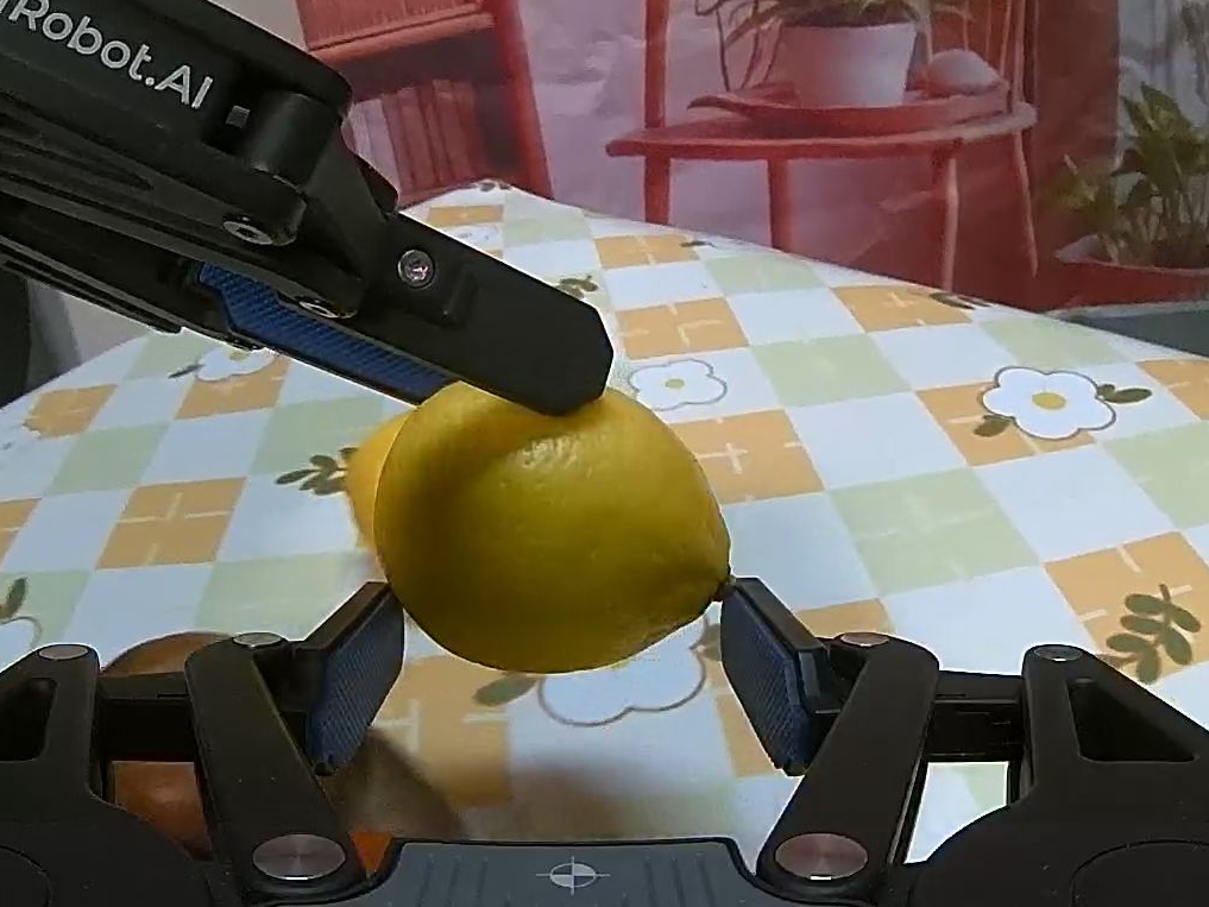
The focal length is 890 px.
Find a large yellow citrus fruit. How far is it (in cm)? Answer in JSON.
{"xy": [540, 542], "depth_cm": 12.7}
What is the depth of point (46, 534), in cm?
33.3
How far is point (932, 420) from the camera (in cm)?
31.8
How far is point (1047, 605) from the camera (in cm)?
22.6
